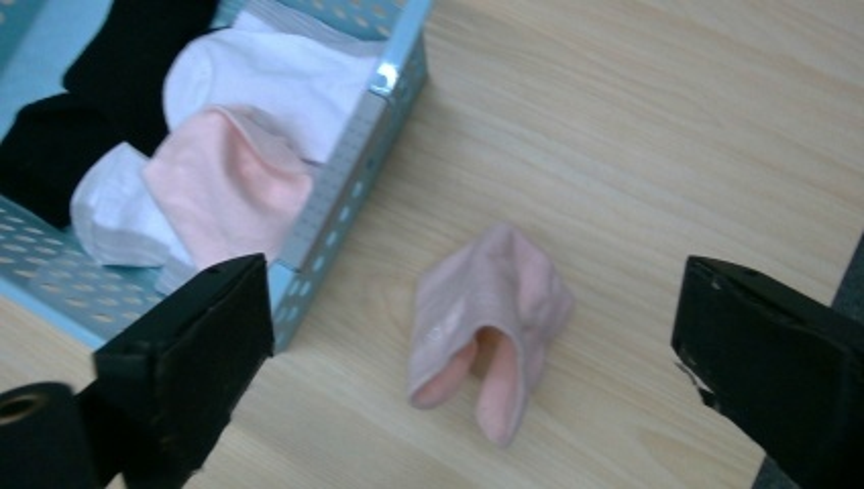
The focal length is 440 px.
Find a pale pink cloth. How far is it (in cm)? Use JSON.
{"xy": [496, 300], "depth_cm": 21.1}
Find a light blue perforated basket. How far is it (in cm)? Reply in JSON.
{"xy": [90, 298], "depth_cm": 20.9}
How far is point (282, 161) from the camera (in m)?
0.23
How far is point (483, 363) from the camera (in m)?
0.24
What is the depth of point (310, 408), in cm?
25.0
